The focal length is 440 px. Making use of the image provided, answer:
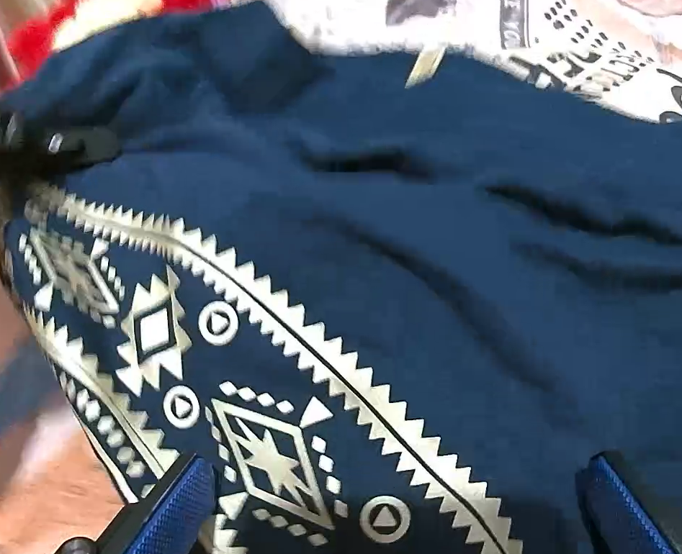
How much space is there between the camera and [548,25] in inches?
13.36

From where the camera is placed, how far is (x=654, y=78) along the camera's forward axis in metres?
0.217

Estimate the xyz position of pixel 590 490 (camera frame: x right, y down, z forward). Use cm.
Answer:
(5.8, 5.0, 8.3)

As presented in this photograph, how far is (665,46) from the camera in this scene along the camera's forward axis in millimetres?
313

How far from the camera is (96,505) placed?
0.464 feet

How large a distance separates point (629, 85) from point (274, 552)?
290 millimetres

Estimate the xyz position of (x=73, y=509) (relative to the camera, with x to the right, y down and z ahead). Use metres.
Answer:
(-0.115, 0.090, 0.140)

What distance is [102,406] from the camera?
12.4 cm

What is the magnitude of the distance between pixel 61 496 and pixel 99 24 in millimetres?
505

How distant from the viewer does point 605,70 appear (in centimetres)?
22.7

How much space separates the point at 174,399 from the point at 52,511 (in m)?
0.096

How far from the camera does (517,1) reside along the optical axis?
1.123ft

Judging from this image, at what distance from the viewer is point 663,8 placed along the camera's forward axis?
1.060 feet

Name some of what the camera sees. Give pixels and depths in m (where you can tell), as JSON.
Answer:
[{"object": "large navy garment", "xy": [537, 242]}, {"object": "printed bedspread", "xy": [574, 11], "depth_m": 0.335}]
